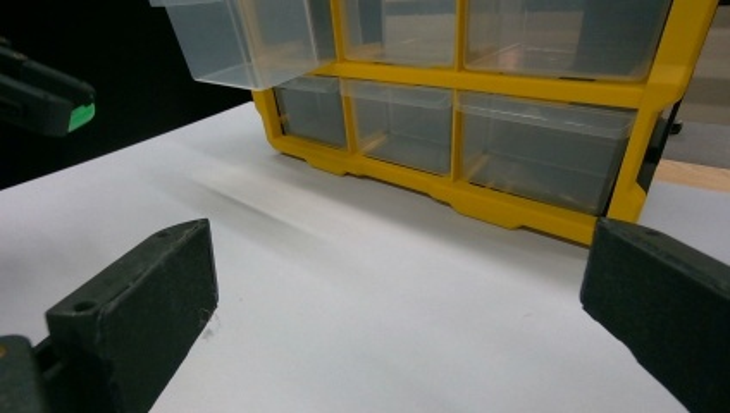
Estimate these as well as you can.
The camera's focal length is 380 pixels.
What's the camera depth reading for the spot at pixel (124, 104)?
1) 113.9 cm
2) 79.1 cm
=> 1)
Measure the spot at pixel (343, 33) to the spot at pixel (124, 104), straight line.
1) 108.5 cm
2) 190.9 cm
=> 1)
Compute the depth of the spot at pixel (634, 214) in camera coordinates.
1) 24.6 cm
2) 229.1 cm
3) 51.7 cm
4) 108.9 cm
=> 1)
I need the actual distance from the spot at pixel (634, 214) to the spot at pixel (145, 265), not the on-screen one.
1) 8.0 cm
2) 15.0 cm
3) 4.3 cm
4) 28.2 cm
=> 4)
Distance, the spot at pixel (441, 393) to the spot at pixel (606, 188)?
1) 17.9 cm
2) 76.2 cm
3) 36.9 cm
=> 1)
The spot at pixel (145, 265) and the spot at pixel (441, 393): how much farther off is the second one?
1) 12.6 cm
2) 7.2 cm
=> 1)
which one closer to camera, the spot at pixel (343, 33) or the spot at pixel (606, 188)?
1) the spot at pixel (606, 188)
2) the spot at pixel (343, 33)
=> 1)
